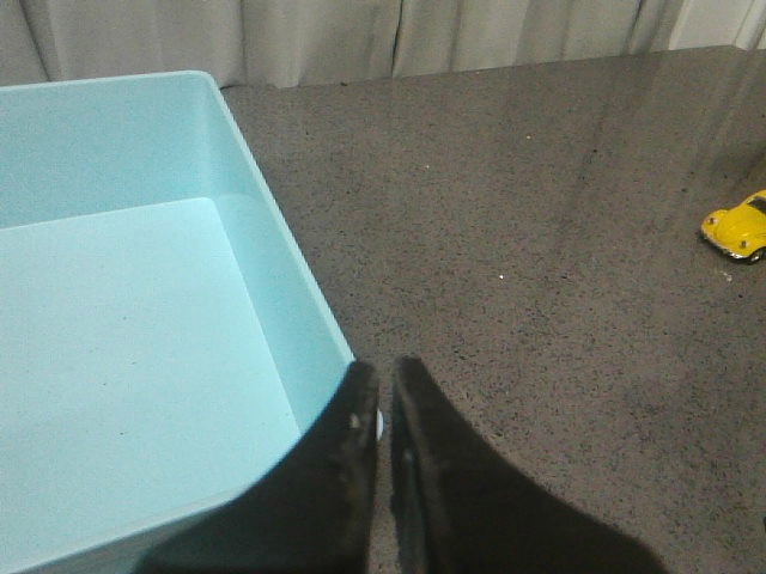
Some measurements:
Q: Advance the TCP 400 mm along its approach direction: would it remain short of the blue box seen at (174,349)? True or false?
A: False
Q: Advance the TCP 570 mm along its approach direction: would it remain short of the yellow beetle? True or false?
A: False
Q: Does the blue box lie left or right of the jaws?
A: Left
Q: How big is the sideways gap from the hand to the yellow beetle, and which way in millimetres?
A: Right 274 mm
